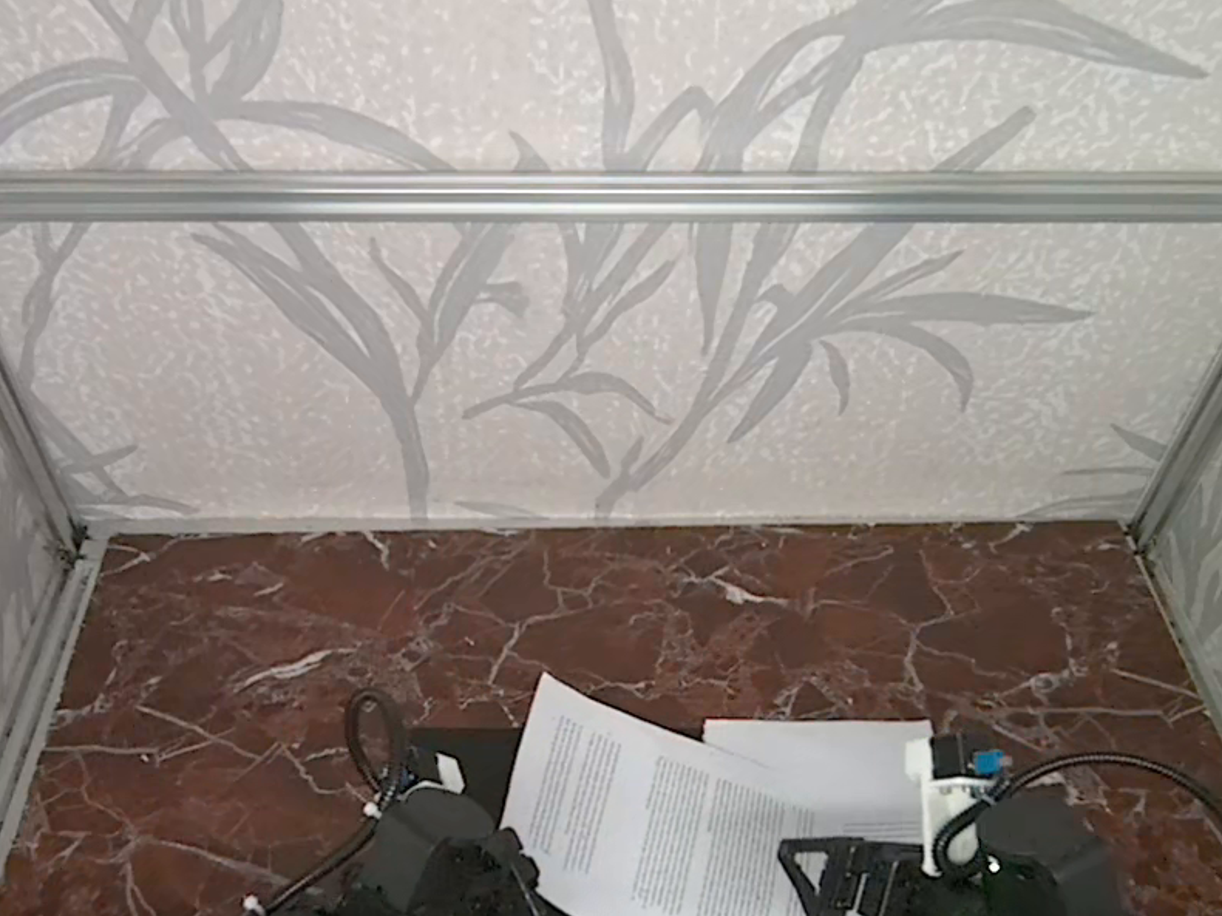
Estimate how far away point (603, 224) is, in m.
1.010
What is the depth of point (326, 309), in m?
1.070
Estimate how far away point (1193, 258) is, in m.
1.035
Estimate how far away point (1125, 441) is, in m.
1.203
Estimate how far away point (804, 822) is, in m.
0.999
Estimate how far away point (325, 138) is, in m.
0.944
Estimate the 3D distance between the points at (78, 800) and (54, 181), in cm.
53.7
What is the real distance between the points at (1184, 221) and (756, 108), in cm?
40.9
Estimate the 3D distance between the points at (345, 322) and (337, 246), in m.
0.076
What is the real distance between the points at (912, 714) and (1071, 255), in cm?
44.6
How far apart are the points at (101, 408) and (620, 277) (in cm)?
54.1
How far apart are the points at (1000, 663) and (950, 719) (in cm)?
9.2
